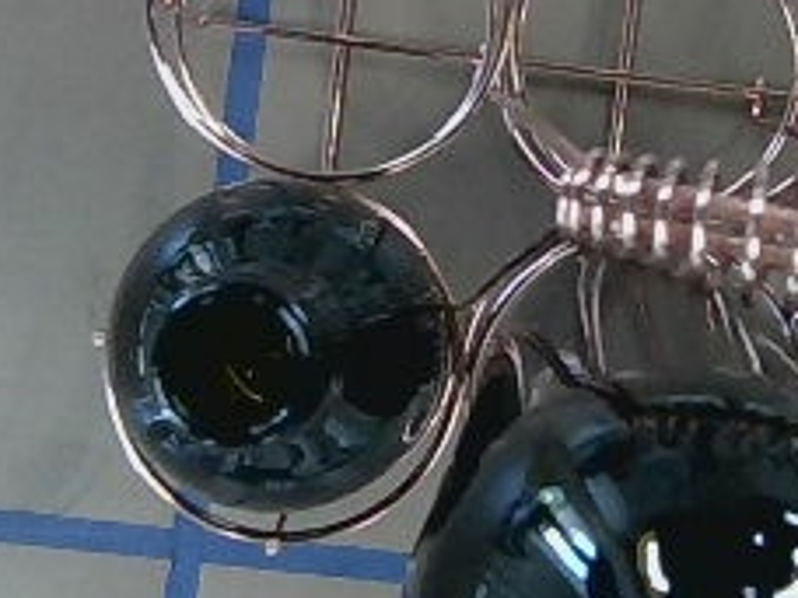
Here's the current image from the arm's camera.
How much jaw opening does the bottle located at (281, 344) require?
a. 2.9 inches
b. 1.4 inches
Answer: a. 2.9 inches
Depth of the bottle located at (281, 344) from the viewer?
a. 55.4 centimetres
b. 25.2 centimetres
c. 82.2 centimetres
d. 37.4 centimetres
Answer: b. 25.2 centimetres
